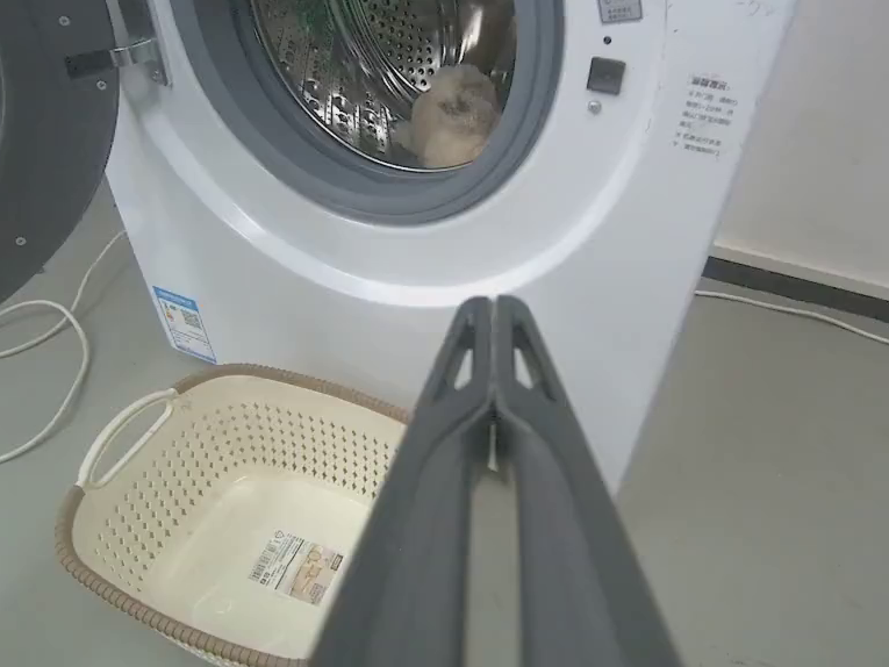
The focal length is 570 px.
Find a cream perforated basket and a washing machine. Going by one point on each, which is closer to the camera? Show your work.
Cream perforated basket: pixel (206, 533), depth ≈ 59.8 cm
Washing machine: pixel (413, 69), depth ≈ 83.2 cm
Comparison: 59.8 < 83.2
Answer: cream perforated basket
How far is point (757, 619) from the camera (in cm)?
56.3
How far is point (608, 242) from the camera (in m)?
0.423
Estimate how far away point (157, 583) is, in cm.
54.9
